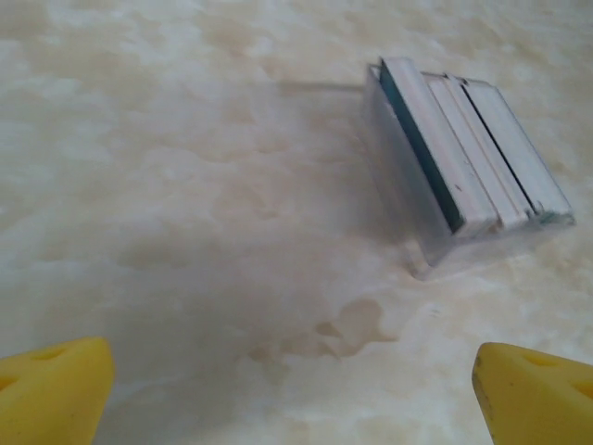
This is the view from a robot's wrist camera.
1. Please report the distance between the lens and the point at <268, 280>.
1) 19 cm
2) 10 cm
1
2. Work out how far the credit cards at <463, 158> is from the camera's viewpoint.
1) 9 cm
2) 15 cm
2
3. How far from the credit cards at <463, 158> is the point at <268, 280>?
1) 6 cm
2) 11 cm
2
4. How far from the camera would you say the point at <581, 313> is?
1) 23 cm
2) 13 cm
1
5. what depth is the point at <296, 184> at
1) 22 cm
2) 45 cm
1
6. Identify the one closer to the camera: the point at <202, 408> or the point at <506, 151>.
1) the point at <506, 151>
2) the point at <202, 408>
2
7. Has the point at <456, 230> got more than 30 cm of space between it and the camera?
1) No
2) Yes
1
